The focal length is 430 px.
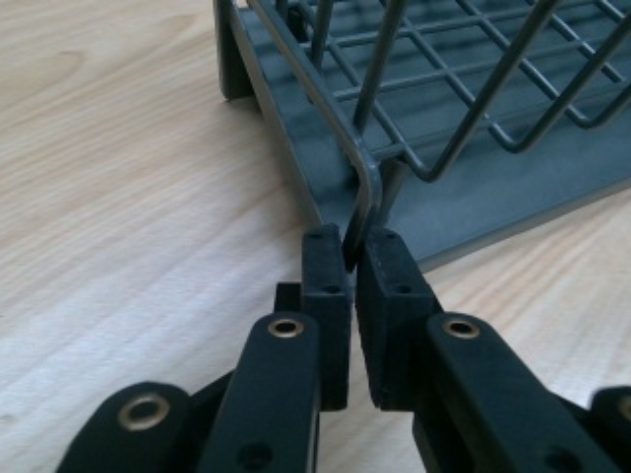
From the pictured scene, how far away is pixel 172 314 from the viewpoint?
0.389 ft

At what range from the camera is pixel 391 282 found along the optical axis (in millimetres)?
77

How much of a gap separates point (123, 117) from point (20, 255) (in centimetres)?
5.9

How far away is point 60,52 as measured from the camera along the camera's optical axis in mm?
161

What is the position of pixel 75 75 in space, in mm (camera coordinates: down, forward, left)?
(-60, 157, 90)

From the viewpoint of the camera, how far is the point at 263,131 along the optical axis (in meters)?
0.16

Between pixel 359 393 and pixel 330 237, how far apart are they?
0.148 feet

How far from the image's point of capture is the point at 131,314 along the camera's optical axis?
4.59 inches

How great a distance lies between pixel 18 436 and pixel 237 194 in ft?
0.29

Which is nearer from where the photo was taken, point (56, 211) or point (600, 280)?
point (56, 211)

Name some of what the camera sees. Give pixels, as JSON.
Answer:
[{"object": "vertical corner wire", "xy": [365, 198]}]

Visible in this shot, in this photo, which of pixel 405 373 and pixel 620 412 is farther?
pixel 405 373

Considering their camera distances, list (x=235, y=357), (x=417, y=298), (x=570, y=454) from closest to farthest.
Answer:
(x=570, y=454) → (x=417, y=298) → (x=235, y=357)

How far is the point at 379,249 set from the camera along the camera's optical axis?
0.289 feet

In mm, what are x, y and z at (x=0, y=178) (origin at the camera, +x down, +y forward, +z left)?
(-18, 130, 99)

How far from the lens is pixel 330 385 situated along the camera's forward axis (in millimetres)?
76

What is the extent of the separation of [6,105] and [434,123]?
0.14 m

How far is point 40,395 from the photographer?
10.3 cm
